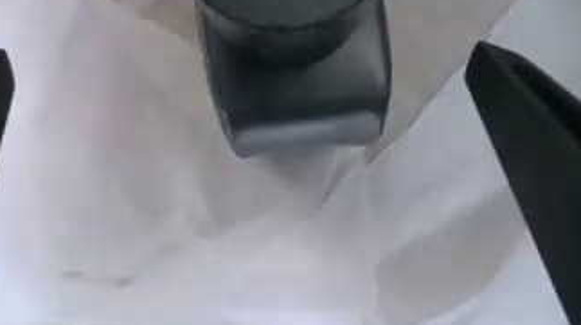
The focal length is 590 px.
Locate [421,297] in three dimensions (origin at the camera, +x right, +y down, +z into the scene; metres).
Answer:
(0.039, 0.040, 0.193)

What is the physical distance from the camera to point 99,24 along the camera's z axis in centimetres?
17.9

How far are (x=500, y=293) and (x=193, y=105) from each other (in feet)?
0.35

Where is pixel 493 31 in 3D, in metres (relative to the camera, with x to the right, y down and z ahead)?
(0.060, -0.040, 0.185)

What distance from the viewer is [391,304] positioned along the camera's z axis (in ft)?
0.63

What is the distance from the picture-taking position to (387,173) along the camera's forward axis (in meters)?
0.18

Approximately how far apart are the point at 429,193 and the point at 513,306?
0.04 m

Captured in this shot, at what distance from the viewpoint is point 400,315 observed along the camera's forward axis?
0.19m

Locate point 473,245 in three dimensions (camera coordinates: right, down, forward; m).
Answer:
(0.054, 0.024, 0.193)

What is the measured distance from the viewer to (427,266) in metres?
0.19

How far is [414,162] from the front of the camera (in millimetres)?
181

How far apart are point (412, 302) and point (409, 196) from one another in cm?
3.4

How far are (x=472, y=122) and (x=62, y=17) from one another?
0.13 meters

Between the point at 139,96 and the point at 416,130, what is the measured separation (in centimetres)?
8.5

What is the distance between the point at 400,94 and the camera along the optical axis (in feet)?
0.61

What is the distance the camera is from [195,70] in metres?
0.19

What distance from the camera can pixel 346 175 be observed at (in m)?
0.18
